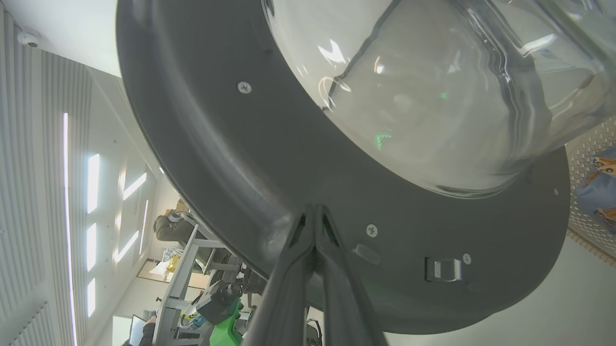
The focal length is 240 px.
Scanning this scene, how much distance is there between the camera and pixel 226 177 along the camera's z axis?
0.130 m

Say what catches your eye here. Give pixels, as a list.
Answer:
- door latch (442, 269)
- person (168, 226)

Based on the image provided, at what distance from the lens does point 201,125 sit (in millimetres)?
130
